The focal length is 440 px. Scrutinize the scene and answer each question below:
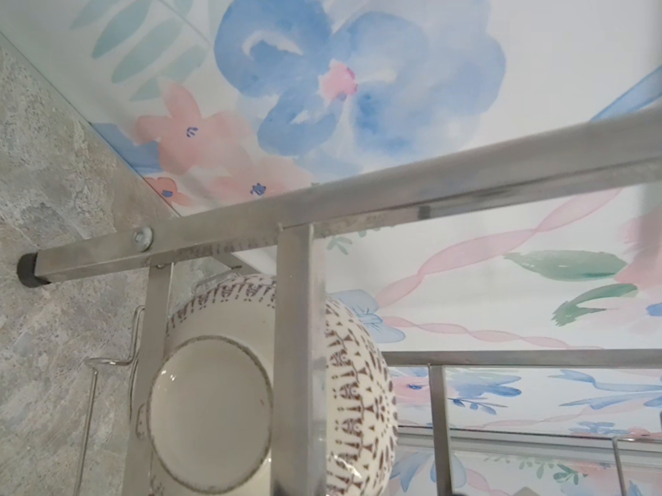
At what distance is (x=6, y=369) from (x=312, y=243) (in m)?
0.154

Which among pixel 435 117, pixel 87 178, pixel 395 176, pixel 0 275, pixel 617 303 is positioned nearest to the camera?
pixel 395 176

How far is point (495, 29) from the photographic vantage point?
23.0 cm

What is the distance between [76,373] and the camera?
0.685 feet

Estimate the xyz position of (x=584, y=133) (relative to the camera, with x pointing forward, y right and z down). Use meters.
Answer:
(0.125, 0.058, -0.025)

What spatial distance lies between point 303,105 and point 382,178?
0.457ft

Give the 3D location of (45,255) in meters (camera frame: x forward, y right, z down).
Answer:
(0.186, -0.136, 0.003)

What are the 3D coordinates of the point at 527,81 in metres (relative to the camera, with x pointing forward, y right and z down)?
(0.256, 0.094, -0.078)

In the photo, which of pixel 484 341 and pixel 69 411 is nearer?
pixel 69 411

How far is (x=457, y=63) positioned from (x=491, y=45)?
0.015 metres

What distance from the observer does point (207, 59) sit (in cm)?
23.0

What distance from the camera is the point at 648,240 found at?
0.376 metres

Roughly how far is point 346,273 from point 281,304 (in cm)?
29.1

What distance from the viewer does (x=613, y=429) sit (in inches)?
31.88

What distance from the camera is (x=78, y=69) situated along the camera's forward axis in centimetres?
22.7

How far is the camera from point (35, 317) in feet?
0.620

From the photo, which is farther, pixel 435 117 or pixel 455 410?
pixel 455 410

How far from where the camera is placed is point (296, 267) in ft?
0.448

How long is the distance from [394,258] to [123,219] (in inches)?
9.21

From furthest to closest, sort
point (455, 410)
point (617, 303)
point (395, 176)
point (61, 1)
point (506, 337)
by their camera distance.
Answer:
1. point (455, 410)
2. point (506, 337)
3. point (617, 303)
4. point (61, 1)
5. point (395, 176)

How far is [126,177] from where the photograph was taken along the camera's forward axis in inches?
10.36

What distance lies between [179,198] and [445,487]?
271mm

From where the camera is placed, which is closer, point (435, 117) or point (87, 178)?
point (87, 178)
